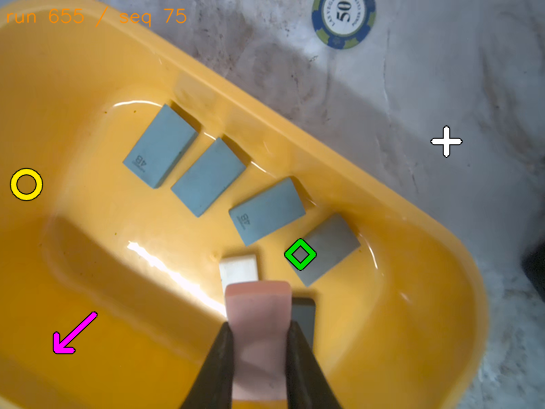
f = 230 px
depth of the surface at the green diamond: 150 millimetres.
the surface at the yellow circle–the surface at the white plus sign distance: 261 millimetres.
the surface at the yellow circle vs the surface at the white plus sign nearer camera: The surface at the yellow circle.
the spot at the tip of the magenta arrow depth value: 121 millimetres.
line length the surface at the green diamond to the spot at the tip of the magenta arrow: 148 millimetres.
